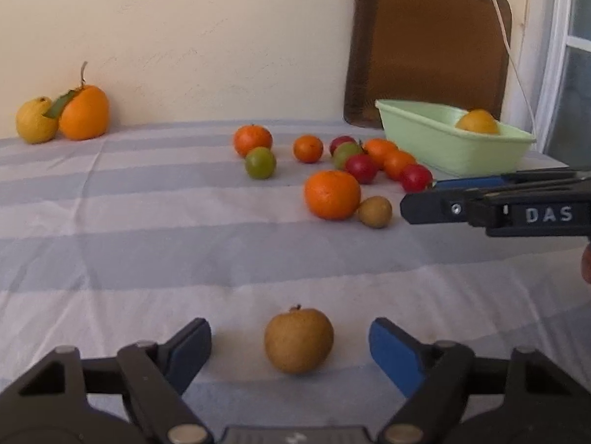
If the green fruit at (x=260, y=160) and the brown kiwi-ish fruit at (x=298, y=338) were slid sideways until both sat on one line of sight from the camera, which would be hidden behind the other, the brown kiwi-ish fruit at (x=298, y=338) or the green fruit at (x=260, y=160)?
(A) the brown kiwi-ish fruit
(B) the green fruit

(B)

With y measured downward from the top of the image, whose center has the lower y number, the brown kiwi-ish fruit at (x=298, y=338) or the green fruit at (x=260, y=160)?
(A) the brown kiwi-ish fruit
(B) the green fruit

(B)

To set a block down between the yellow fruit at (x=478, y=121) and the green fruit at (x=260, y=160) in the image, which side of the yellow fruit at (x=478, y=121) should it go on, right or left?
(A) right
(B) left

(B)

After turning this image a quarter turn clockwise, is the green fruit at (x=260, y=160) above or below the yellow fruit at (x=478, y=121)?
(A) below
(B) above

(B)

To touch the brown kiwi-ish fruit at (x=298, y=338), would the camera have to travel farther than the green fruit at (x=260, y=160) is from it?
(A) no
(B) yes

(A)

